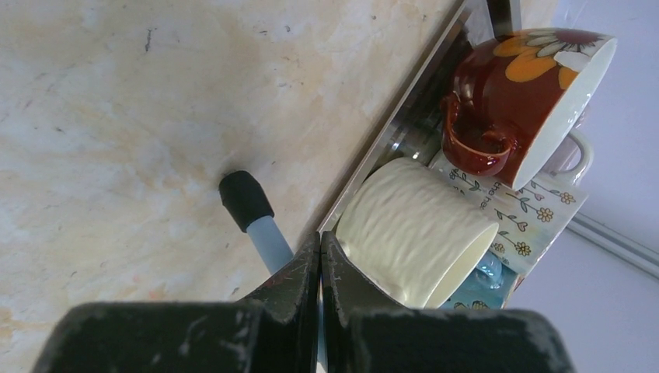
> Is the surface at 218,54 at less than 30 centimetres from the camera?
yes
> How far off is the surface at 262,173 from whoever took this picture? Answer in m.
0.177 metres
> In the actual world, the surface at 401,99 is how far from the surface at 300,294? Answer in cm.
16.7 centimetres
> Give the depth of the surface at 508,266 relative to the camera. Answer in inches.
11.5 inches
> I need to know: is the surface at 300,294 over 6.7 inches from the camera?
no
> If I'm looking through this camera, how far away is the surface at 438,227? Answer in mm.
217 millimetres
